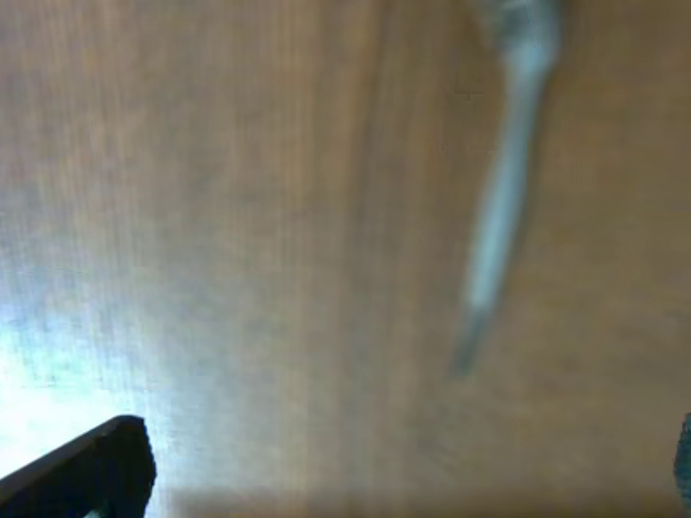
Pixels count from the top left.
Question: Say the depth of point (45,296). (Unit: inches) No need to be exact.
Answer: Point (45,296) sits about 7 inches away.

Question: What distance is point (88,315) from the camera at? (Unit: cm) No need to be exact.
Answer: Close to 18 centimeters.

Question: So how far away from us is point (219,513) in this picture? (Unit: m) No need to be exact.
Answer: That's 0.21 meters.

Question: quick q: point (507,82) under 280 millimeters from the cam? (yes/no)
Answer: yes

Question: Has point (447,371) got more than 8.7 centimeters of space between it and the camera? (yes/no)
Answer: yes

